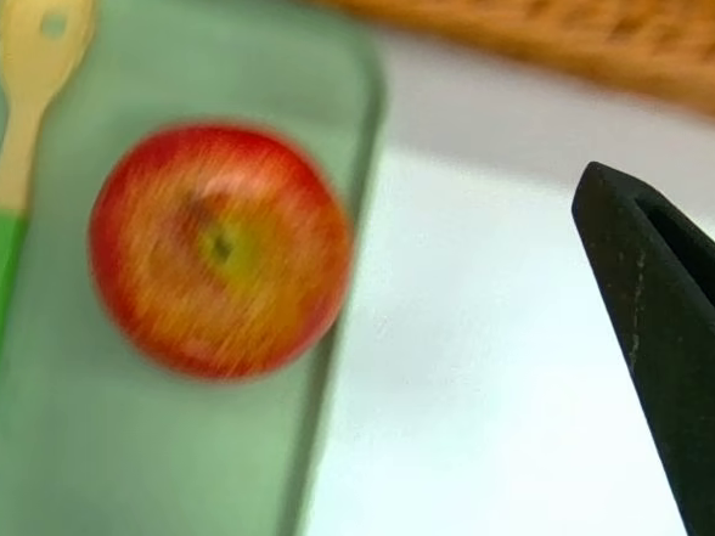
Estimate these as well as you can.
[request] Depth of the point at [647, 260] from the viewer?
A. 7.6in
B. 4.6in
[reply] B.
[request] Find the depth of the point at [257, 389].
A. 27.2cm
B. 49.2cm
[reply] A.
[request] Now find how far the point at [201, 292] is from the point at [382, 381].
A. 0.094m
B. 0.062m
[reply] A.
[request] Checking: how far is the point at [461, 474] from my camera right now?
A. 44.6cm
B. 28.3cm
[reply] B.
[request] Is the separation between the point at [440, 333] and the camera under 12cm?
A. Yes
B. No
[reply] B.
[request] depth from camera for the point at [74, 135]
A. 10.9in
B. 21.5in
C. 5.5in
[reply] A.
